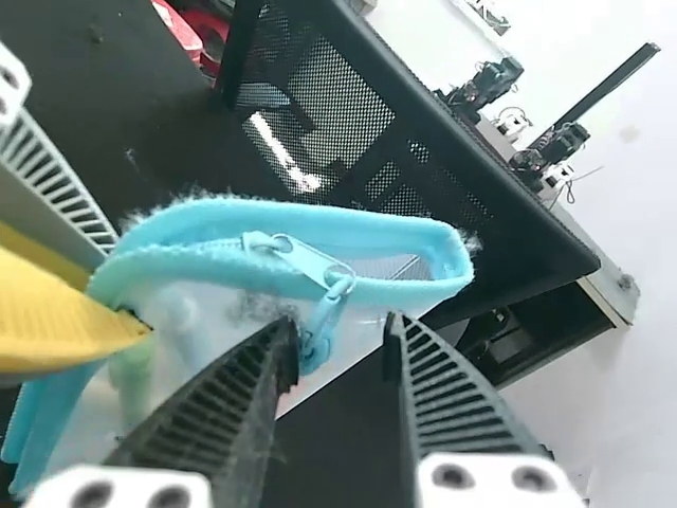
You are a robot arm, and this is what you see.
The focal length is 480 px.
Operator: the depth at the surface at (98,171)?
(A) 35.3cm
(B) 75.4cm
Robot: (A)
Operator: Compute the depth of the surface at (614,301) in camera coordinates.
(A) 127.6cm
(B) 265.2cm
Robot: (A)
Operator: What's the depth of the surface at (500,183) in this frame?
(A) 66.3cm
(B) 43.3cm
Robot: (B)
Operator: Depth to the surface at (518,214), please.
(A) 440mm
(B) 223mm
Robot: (A)
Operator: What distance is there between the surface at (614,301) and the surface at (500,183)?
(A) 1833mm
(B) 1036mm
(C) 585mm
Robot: (B)
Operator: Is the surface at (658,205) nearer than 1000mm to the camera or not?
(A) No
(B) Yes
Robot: (A)
